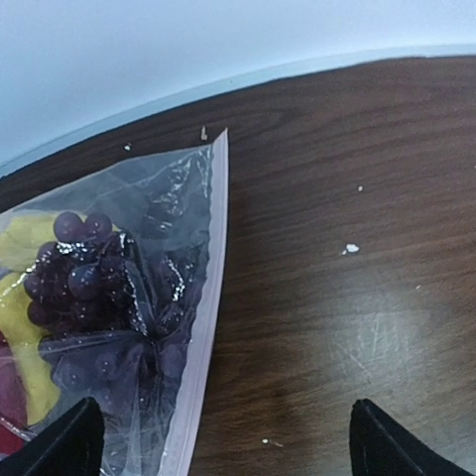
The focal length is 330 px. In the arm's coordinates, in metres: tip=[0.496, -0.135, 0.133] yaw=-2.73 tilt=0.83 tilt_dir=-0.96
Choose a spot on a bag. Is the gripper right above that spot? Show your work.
Bag: at (76, 297)
Going straight down, the gripper lands at: (264, 396)
Gap right in the picture ~ -0.100 m
Gap up in the picture ~ 0.054 m
Picture right, in the arm's axes = (cos(yaw), sin(yaw)) = (cos(-2.73), sin(-2.73)) = (-0.916, -0.400)
Picture up, in the arm's axes = (-sin(yaw), cos(yaw)) = (0.400, -0.916)
Move = gap right * picture right + gap up * picture up = -0.100 * (-0.916, -0.400) + 0.054 * (0.400, -0.916) = (0.113, -0.009) m
Goal = tip + move = (0.496, -0.135) + (0.113, -0.009) = (0.609, -0.144) m
Length of the move = sqrt(0.113**2 + (-0.009)**2) = 0.113 m
Lined up (within 0.02 m)? 0.113 >= 0.02, so no
